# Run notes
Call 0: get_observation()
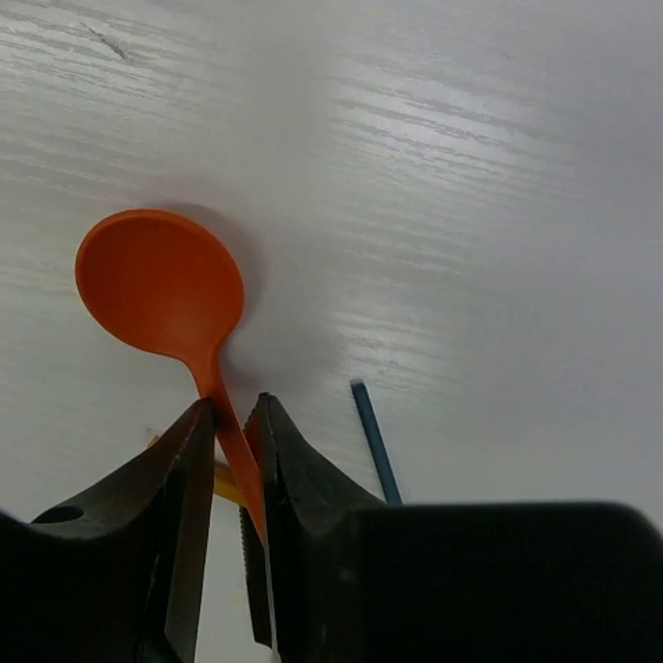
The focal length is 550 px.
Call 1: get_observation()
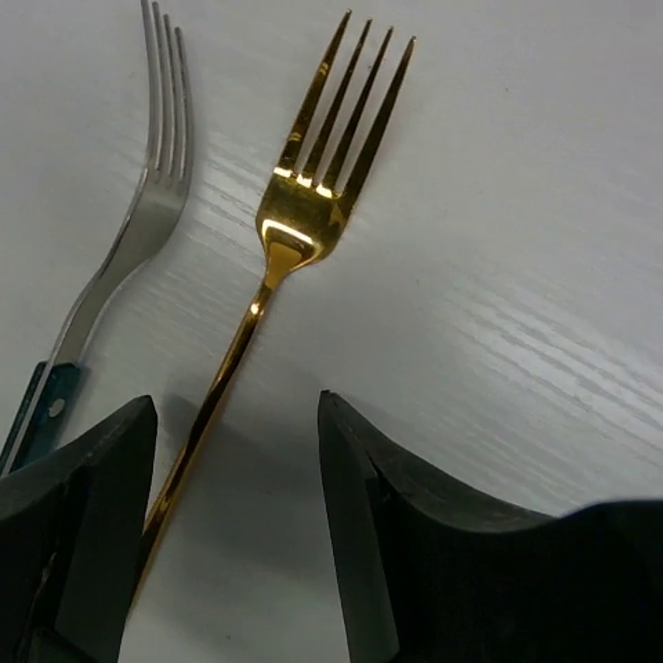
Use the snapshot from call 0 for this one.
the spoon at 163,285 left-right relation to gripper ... left
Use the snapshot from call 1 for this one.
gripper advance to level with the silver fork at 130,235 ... 3 centimetres
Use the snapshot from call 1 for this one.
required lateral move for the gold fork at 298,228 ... right
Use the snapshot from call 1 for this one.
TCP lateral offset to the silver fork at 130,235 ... left: 3 centimetres
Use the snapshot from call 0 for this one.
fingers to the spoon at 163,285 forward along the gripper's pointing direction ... 2 centimetres
